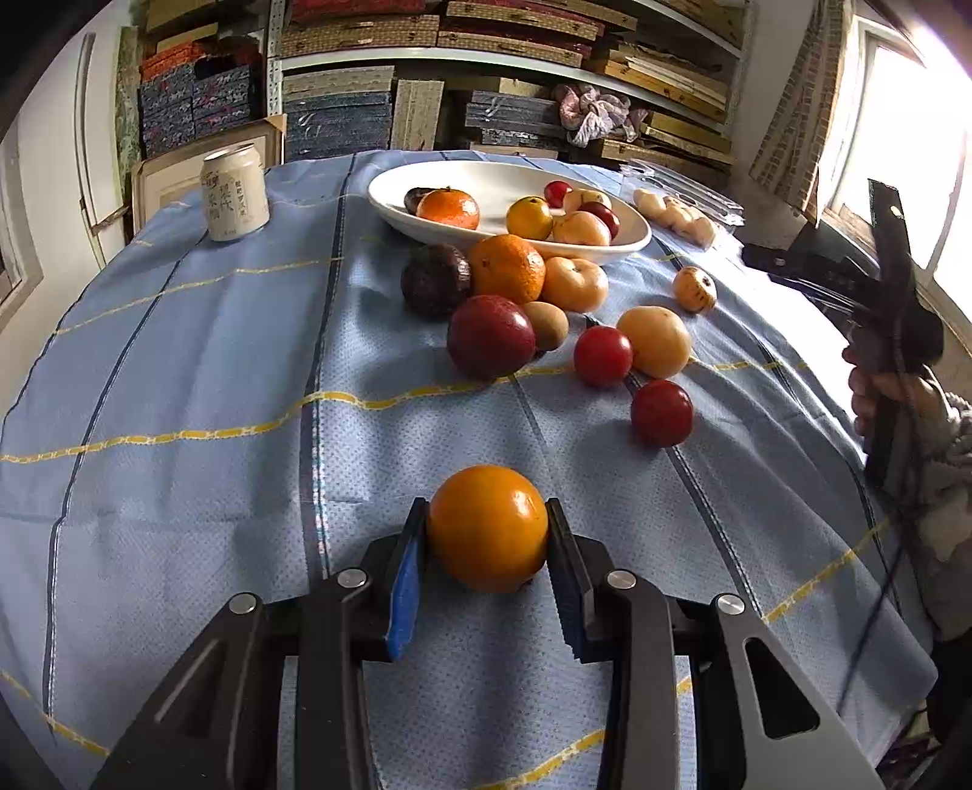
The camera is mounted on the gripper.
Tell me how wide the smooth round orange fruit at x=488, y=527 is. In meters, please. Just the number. 0.033
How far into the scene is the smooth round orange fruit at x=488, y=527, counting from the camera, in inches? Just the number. 3.6
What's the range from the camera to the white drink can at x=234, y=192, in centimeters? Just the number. 23.0
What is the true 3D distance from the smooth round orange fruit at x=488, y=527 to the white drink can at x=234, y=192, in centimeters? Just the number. 34.6
